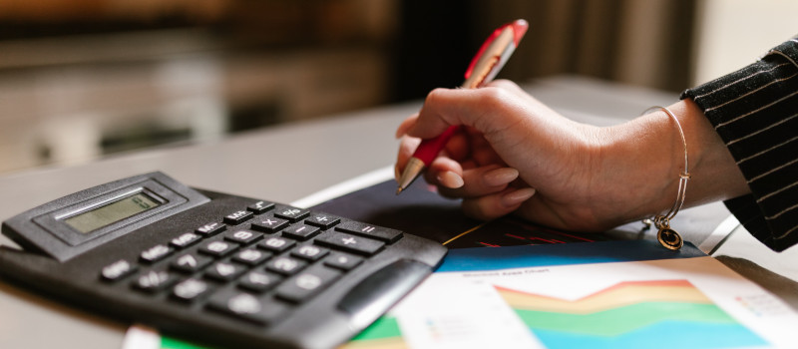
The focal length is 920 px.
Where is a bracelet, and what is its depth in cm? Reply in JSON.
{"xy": [665, 218], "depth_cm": 51.8}
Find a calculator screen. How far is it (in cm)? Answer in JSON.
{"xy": [112, 212], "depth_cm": 47.0}
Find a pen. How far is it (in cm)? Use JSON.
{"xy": [474, 81], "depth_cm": 59.4}
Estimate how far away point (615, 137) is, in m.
0.52
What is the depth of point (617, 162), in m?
0.51
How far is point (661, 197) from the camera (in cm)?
51.9
